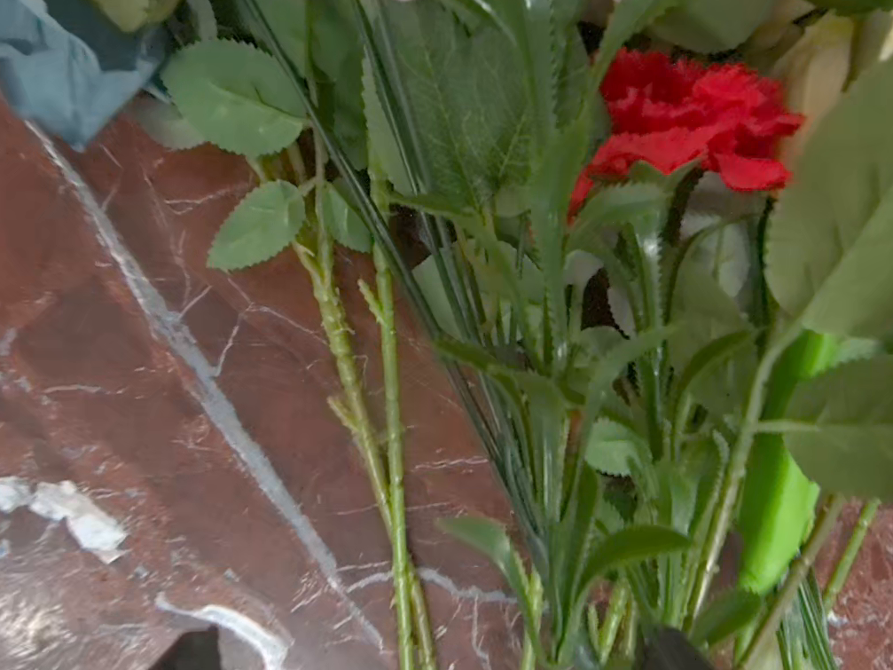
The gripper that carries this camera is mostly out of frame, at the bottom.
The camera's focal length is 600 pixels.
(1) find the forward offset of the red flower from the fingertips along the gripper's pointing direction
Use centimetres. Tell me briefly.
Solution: 7.2 centimeters more.
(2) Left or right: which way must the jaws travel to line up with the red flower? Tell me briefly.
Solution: Right.
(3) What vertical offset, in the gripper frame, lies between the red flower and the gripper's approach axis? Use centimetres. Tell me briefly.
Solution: 6.8 centimeters up in the tool frame.
